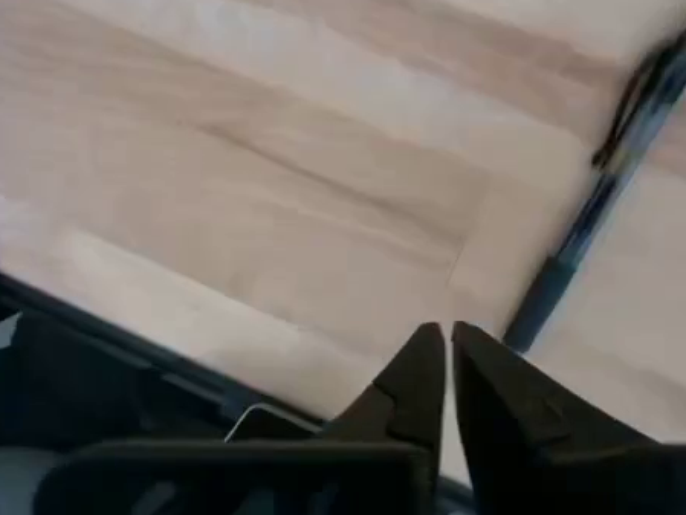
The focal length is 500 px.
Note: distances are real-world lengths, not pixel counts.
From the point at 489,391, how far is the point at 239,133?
0.140m

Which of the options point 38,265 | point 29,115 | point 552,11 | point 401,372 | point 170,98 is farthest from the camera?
point 38,265

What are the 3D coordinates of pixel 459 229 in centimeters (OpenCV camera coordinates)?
(4.0, -0.9, 16.7)

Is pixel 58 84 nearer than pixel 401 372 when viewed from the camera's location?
No

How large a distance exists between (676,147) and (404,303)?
0.336ft

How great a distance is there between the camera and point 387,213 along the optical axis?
0.173m

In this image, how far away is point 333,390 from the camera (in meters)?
0.211

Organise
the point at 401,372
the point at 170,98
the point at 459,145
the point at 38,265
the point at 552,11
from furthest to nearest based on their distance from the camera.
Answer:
the point at 38,265 → the point at 170,98 → the point at 459,145 → the point at 552,11 → the point at 401,372

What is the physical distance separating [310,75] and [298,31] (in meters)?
0.014

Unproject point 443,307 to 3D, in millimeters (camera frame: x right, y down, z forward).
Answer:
(38, 19, 179)

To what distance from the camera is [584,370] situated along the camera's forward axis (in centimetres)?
16.9

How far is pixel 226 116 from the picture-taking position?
0.181m

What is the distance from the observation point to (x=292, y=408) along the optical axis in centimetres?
22.2

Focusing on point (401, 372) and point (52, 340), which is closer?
point (401, 372)

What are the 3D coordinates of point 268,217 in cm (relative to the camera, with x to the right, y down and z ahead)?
(-2.8, -1.5, 19.1)

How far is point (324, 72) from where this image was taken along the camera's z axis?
0.535ft

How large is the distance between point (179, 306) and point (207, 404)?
0.048 m

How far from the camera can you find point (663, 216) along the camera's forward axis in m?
0.142

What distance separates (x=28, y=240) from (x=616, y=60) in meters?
0.248

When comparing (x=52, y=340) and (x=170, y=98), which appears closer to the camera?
(x=170, y=98)

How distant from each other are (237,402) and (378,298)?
88 mm

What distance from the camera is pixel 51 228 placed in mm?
231

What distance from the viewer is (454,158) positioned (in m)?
0.158
